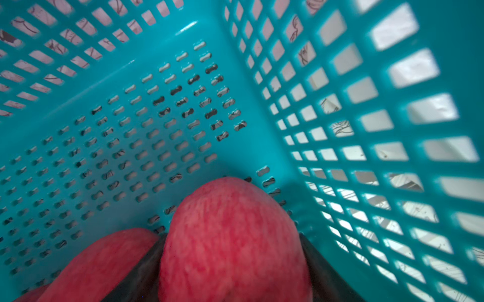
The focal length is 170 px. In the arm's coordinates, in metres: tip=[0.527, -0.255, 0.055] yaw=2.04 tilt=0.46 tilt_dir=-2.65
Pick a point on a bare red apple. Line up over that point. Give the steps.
Bare red apple: pixel (227, 263)
Where the gripper would land: (234, 218)
Gap right in the image ≈ -0.002 m
Gap up in the image ≈ 0.012 m, after correcting for the viewing angle (in raw pixels, the point is below the landing spot)
Image right, in the arm's axes = (cos(yaw), sin(yaw)) = (cos(2.04), sin(2.04)) = (-0.452, 0.892)
Image up, in the arm's axes = (-sin(yaw), cos(yaw)) = (-0.892, -0.452)
Move = gap right × image right + gap up × image up = -0.002 × (-0.452, 0.892) + 0.012 × (-0.892, -0.452) = (-0.010, -0.007) m
Target = tip + move = (0.527, -0.255) + (-0.010, -0.007) = (0.517, -0.262) m
Distance to move = √((-0.010)² + (-0.007)²) = 0.012 m
Lined up to begin with (within 0.02 m)? 0.012 < 0.02, so yes
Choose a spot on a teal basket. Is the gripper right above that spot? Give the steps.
Teal basket: pixel (147, 52)
Where the gripper would land: (234, 218)
Gap right in the image ≈ -0.064 m
Gap up in the image ≈ 0.117 m
Image right, in the arm's axes = (cos(yaw), sin(yaw)) = (cos(2.04), sin(2.04)) = (-0.452, 0.892)
Image up, in the arm's axes = (-sin(yaw), cos(yaw)) = (-0.892, -0.452)
Move = gap right × image right + gap up × image up = -0.064 × (-0.452, 0.892) + 0.117 × (-0.892, -0.452) = (-0.075, -0.110) m
Target = tip + move = (0.527, -0.255) + (-0.075, -0.110) = (0.452, -0.365) m
Distance to move = √((-0.075)² + (-0.110)²) = 0.133 m
Lined up (within 0.02 m)? 0.133 ≥ 0.02, so no
